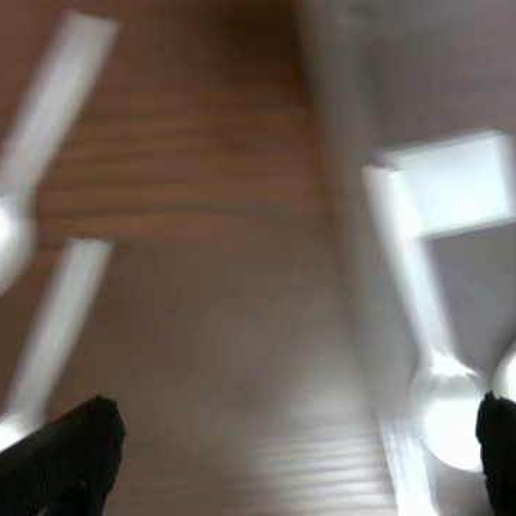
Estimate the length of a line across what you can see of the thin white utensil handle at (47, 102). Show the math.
Physical size ~ 2.7 cm
Endpoints: (28, 93), (75, 117)
Apparent size = sqrt((75 - 28)**2 + (117 - 93)**2) = 53 px
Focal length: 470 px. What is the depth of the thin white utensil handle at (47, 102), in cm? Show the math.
Distance = focal length * physical size / apparent size = 470 * 2.7 / 53 = 23.9 cm
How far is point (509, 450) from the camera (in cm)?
8.2
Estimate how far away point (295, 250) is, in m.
0.243
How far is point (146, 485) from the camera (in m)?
0.260
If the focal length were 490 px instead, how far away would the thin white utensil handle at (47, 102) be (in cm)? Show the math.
Distance = focal length * physical size / apparent size = 490 * 2.7 / 53 = 25.0 cm
